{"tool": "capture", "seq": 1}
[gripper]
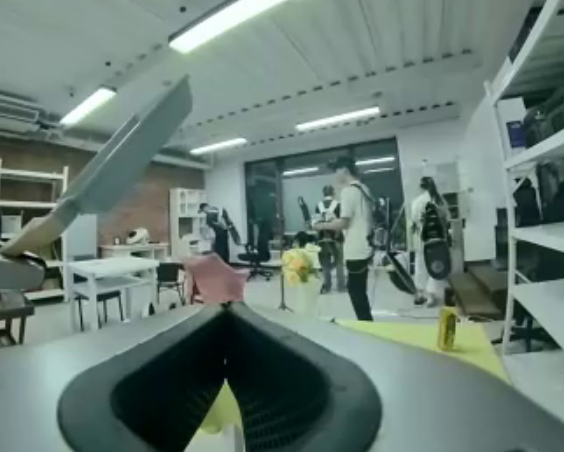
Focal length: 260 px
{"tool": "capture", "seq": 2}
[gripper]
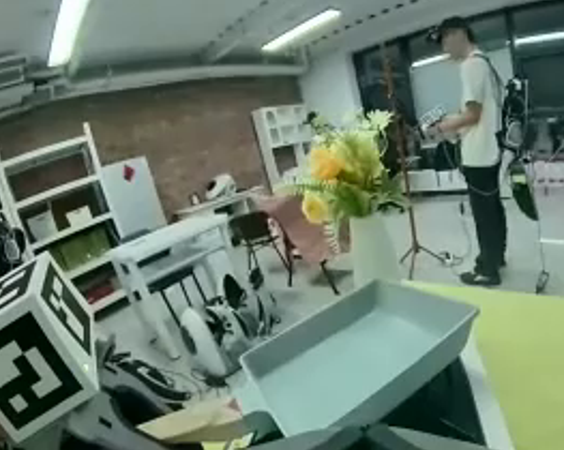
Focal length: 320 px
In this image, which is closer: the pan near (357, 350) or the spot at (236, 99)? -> The pan near (357, 350).
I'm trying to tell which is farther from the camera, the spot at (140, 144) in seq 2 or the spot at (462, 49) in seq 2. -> The spot at (140, 144) in seq 2.
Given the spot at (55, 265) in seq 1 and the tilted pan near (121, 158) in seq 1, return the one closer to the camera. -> The tilted pan near (121, 158) in seq 1.
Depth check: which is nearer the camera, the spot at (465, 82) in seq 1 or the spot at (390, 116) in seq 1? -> The spot at (465, 82) in seq 1.
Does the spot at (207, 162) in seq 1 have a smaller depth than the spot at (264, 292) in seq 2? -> No.
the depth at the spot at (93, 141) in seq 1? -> 3.58 meters.
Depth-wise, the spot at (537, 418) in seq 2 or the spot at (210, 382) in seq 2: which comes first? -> The spot at (537, 418) in seq 2.
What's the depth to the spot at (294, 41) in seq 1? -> 2.24 meters.
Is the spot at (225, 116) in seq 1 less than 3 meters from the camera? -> No.
